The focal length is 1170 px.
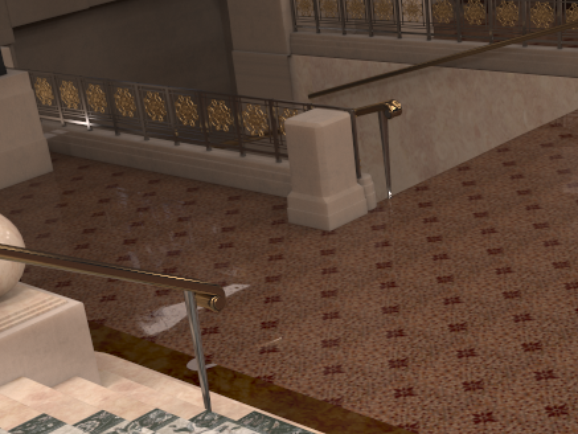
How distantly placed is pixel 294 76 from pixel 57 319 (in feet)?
32.7

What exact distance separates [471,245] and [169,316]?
2.22 metres

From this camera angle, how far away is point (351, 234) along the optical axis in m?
8.87

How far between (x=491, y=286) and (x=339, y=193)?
181cm

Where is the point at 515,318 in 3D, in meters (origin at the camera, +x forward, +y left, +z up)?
(7.11, -1.39, -0.61)

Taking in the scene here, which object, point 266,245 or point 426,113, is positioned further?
point 426,113

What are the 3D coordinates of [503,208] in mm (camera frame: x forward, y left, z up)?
(9016, -1641, 62)

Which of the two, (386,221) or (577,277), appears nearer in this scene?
(577,277)

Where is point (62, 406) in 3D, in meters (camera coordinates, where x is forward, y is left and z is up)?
(5.42, 1.06, -0.88)

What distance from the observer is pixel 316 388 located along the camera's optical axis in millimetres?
6549

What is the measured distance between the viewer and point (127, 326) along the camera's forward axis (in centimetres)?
773

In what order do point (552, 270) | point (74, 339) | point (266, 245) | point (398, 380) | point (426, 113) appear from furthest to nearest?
point (426, 113)
point (266, 245)
point (552, 270)
point (398, 380)
point (74, 339)

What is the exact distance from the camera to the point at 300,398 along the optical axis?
6.45 meters

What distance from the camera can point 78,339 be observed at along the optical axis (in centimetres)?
602

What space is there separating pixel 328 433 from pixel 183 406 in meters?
0.78

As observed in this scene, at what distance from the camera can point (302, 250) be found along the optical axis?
8.68 m

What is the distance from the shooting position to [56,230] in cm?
982

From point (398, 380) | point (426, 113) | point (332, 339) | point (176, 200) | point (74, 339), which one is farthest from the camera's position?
point (426, 113)

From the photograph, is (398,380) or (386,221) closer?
(398,380)

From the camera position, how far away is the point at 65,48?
857 inches

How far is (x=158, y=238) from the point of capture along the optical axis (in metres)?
9.32

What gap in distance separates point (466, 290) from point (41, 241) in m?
3.75

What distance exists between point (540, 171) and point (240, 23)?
23.2 feet
